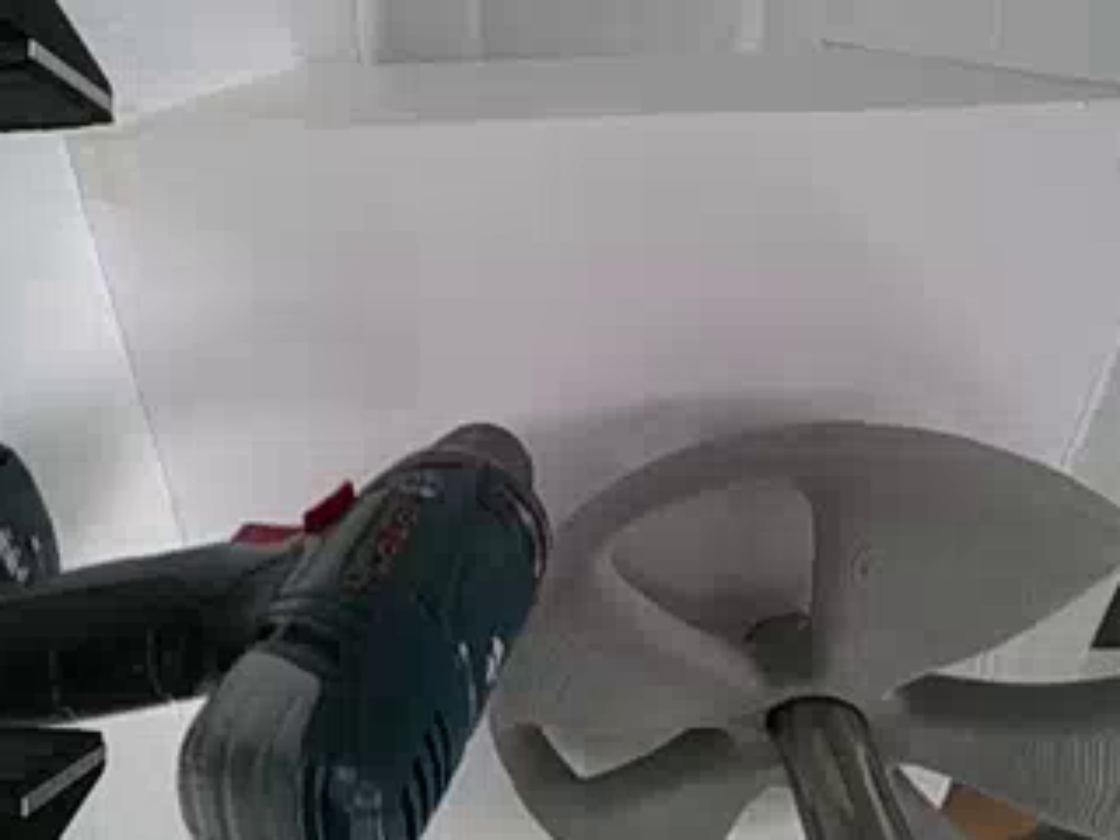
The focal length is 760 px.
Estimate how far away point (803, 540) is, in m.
0.343
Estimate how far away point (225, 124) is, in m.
0.294
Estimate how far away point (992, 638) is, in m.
0.267
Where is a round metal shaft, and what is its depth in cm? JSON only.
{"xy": [817, 726], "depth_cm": 31.4}
